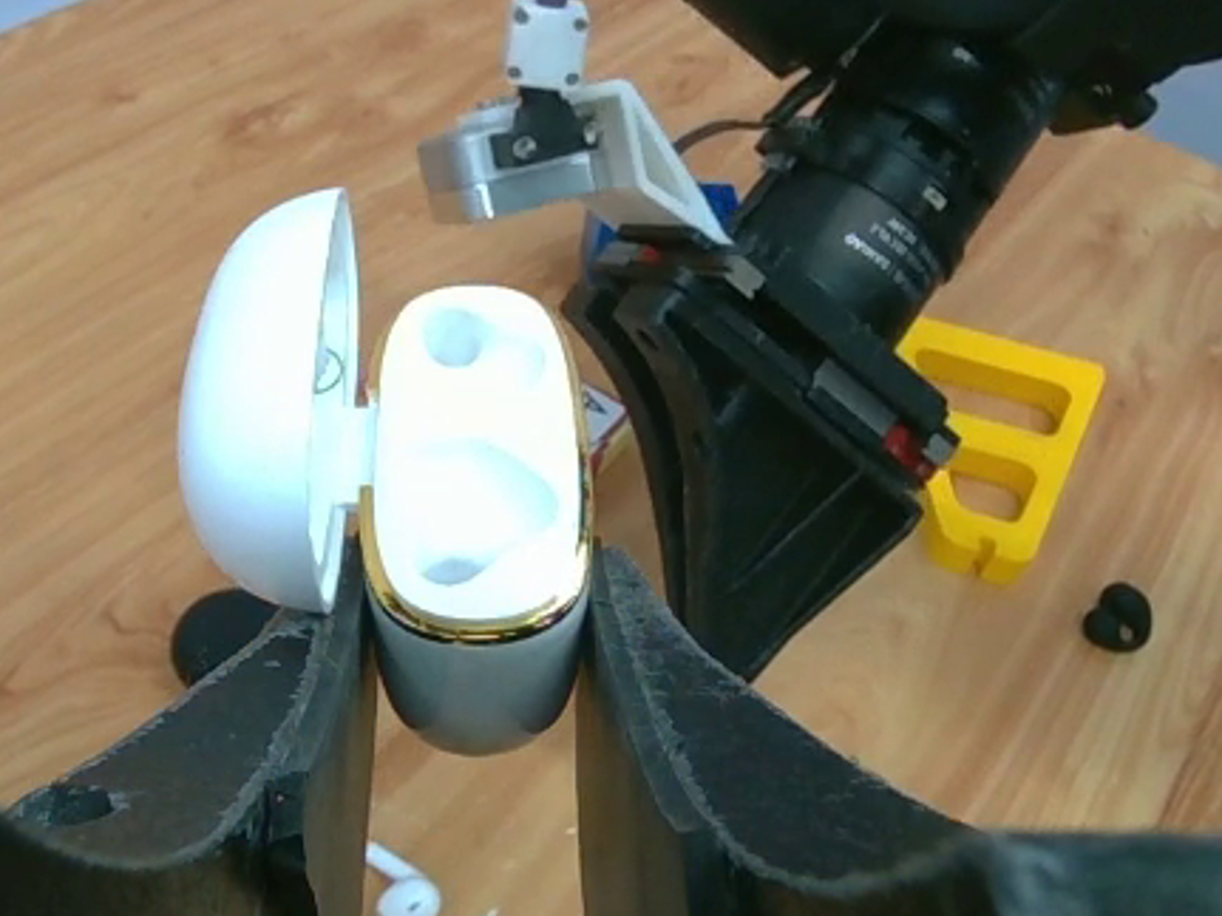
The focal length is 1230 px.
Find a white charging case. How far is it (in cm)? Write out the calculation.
Position in the image: (452, 463)
Edge pixels: (208, 296), (586, 605)
Span in pixels = √((586 − 208)² + (605 − 296)²) = 488 px
True span ≈ 4.6 cm
Distance from the camera = focal length × true span / span in pixels = 1230 × 4.6 / 488 = 11.6 cm
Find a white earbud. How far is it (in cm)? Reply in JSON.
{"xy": [409, 897], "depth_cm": 35.6}
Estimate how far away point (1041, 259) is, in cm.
59.6
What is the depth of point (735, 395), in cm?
32.0
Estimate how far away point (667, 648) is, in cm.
10.9
